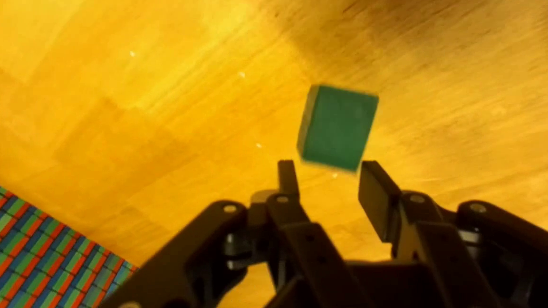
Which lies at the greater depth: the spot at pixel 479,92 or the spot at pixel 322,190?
the spot at pixel 322,190
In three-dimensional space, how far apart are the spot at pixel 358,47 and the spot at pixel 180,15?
127 millimeters
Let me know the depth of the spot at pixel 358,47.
239 millimeters
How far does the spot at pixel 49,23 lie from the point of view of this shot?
273 millimeters
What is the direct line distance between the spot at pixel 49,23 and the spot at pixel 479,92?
327 millimeters
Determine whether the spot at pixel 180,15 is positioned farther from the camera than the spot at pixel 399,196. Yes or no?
yes
